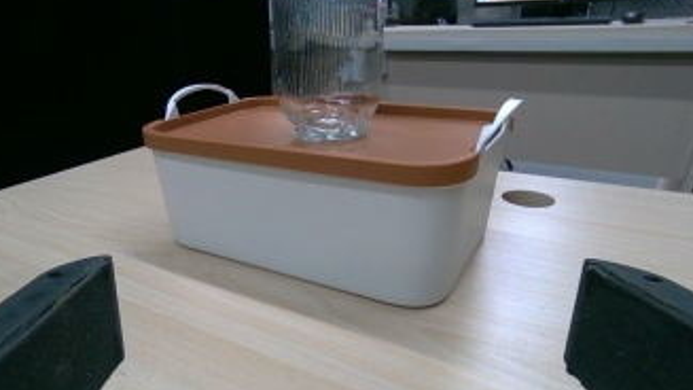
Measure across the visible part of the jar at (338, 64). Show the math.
Real size ≈ 7.9 cm
Edge pixels: (272, 64), (382, 64)
Size in the image = 382 - 272 = 110 px
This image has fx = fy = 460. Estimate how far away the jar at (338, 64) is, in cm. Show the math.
Distance = focal length · real size / size in the image = 460 · 7.9 / 110 = 33.0 cm
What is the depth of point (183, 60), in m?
1.58
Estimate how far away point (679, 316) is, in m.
0.06
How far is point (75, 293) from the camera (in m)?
0.07
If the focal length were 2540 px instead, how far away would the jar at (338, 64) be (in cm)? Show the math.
Distance = focal length · real size / size in the image = 2540 · 7.9 / 110 = 182.4 cm
